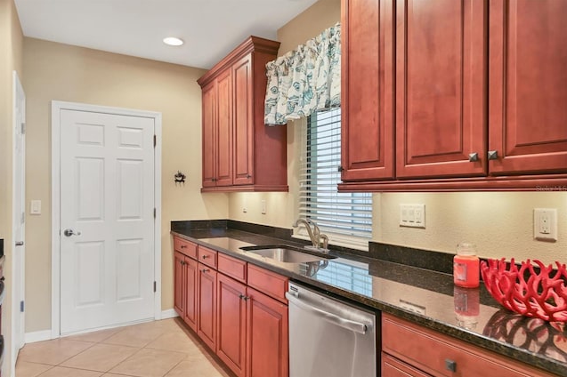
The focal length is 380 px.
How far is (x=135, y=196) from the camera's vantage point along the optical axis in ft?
12.2

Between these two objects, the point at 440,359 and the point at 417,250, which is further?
the point at 417,250

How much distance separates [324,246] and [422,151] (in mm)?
1182

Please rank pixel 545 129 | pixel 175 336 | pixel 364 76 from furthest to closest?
pixel 175 336
pixel 364 76
pixel 545 129

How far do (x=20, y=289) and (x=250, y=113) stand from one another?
7.92 ft

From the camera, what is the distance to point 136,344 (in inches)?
127

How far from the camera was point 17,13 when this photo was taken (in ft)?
9.32

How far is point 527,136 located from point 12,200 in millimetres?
2938

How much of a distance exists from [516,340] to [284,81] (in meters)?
2.26

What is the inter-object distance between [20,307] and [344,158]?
303 cm

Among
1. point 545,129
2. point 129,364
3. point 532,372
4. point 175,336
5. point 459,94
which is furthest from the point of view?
point 175,336

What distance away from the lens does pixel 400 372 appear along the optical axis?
133 centimetres

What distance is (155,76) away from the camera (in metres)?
3.84

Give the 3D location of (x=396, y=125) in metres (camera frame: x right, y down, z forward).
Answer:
(0.49, -0.27, 1.64)

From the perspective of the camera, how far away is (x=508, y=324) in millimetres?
1124

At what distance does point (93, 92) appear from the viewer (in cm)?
354

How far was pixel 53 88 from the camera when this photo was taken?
11.0 ft

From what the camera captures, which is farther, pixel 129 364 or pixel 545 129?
pixel 129 364

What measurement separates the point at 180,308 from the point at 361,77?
2908 mm

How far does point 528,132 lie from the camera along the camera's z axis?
119 centimetres

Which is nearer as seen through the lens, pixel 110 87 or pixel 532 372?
pixel 532 372

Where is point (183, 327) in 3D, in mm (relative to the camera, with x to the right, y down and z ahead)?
(-963, 1346, 3626)

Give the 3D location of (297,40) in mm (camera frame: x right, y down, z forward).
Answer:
(110, -1145, 2898)
